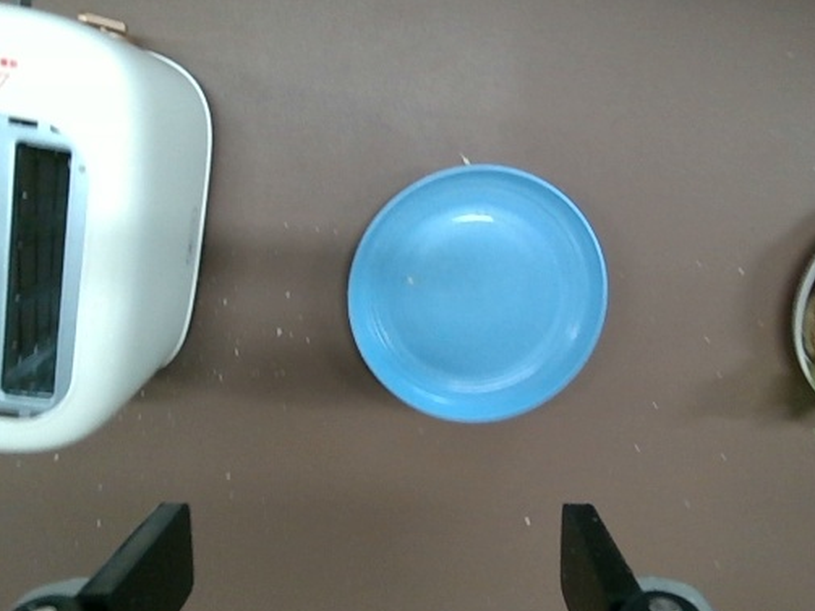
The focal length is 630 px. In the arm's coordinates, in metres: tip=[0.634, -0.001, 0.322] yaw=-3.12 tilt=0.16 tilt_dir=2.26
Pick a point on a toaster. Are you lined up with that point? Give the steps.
Toaster: pixel (54, 141)
Where the gripper would land: (361, 274)
Offset right in the picture ≈ -0.145 m
Offset up in the picture ≈ 0.100 m
Picture right, in the arm's axes = (cos(yaw), sin(yaw)) = (cos(-3.12), sin(-3.12)) = (-1.000, -0.022)
Picture up, in the arm's axes = (-sin(yaw), cos(yaw)) = (0.022, -1.000)
Move = offset right × picture right + offset up × picture up = -0.145 × (-1.000, -0.022) + 0.100 × (0.022, -1.000) = (0.147, -0.097) m
Goal = tip + move = (0.634, -0.001) + (0.147, -0.097) = (0.781, -0.098) m
Distance to move = √(0.147² + (-0.097)²) = 0.176 m
Lined up (within 0.02 m)? 0.176 ≥ 0.02, so no
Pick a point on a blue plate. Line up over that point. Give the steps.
Blue plate: pixel (480, 276)
Where the gripper would land: (361, 274)
Offset right in the picture ≈ 0.093 m
Offset up in the picture ≈ -0.008 m
Picture right, in the arm's axes = (cos(yaw), sin(yaw)) = (cos(-3.12), sin(-3.12)) = (-1.000, -0.022)
Picture up, in the arm's axes = (-sin(yaw), cos(yaw)) = (0.022, -1.000)
Move = offset right × picture right + offset up × picture up = 0.093 × (-1.000, -0.022) + (-0.008) × (0.022, -1.000) = (-0.093, 0.006) m
Goal = tip + move = (0.634, -0.001) + (-0.093, 0.006) = (0.541, 0.005) m
Distance to move = √((-0.093)² + 0.006²) = 0.093 m
Already lined up (within 0.02 m)? 0.093 ≥ 0.02, so no
